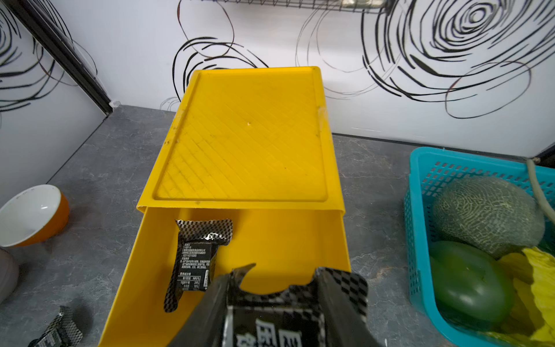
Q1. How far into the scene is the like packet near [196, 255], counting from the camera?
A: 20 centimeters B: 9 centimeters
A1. A

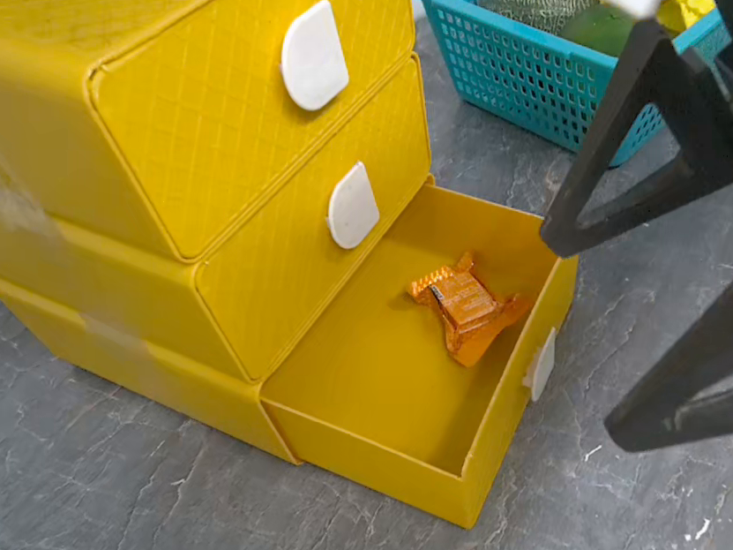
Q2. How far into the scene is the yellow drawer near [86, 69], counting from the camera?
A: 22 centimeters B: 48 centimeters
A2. A

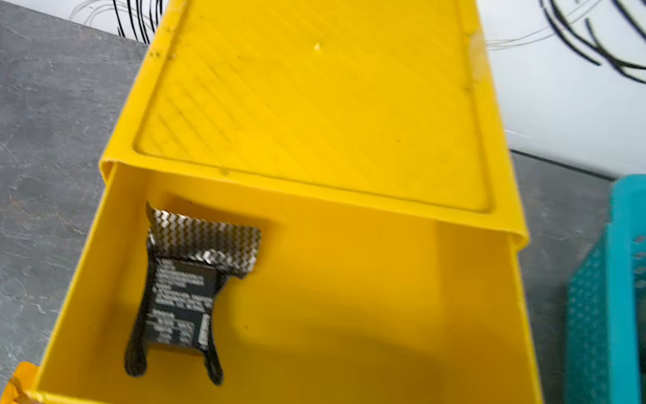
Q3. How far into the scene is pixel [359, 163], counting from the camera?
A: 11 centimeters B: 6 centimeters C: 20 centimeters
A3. C

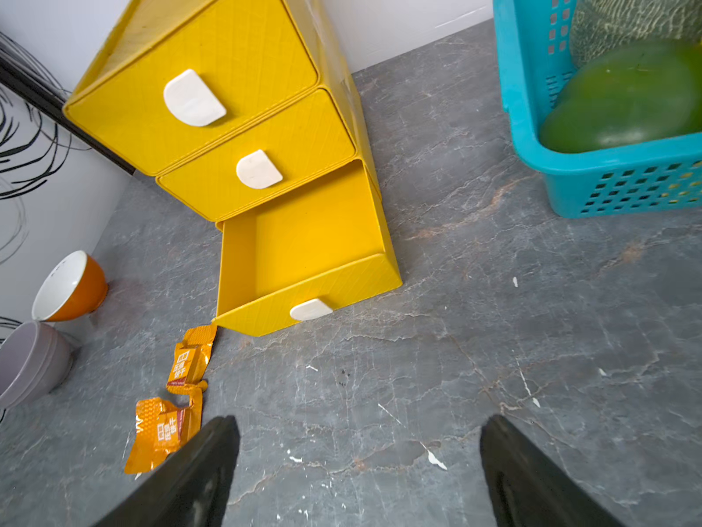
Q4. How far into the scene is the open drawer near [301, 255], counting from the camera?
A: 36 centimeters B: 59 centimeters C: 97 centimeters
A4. A

